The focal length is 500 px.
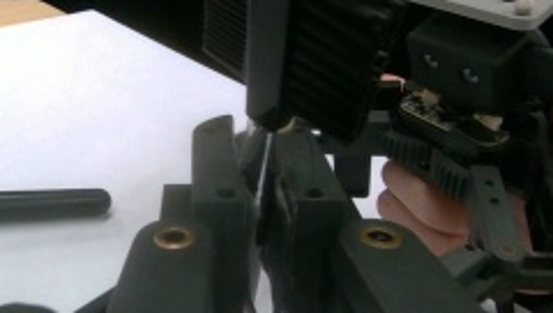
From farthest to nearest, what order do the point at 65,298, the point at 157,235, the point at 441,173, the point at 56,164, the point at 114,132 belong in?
1. the point at 114,132
2. the point at 56,164
3. the point at 65,298
4. the point at 441,173
5. the point at 157,235

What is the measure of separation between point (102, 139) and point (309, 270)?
322mm

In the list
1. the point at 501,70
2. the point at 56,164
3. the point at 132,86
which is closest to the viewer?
the point at 501,70

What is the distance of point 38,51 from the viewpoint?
0.444 m

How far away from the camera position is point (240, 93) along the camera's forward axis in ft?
1.770

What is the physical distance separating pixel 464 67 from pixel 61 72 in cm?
34.9

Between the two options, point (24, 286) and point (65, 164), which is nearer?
point (24, 286)

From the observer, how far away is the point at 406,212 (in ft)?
0.804

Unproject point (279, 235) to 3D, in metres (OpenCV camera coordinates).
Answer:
(0.000, 0.013, 0.085)

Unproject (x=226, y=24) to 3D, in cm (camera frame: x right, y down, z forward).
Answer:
(-1.0, -2.6, 9.5)

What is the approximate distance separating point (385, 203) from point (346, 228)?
182mm

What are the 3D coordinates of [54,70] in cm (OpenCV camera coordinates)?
(-20.3, -7.8, 42.8)

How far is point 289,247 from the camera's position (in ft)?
0.264

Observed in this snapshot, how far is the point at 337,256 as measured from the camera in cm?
7.5

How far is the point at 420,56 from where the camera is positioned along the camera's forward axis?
0.222m

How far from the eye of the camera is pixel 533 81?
205mm

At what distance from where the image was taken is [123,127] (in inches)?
15.53

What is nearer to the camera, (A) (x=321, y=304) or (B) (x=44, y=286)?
(A) (x=321, y=304)

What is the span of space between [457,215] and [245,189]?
0.172 m

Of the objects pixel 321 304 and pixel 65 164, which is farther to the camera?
pixel 65 164

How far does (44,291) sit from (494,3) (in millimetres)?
238

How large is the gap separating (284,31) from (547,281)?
0.140 metres

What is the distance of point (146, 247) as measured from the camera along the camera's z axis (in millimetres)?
68
